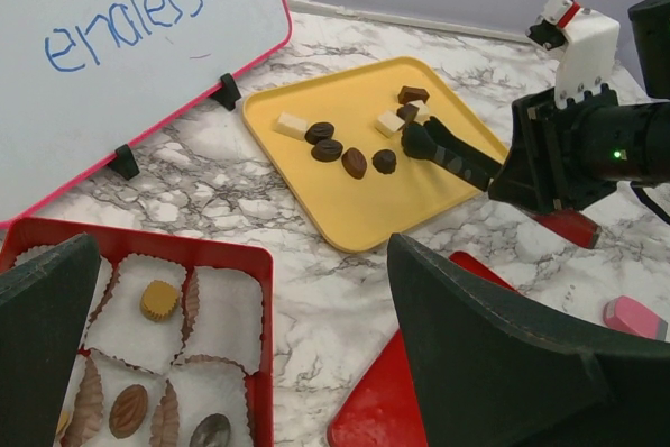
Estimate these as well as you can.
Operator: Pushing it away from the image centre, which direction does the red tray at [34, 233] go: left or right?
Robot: Left.
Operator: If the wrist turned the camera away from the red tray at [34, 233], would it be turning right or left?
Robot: Right.
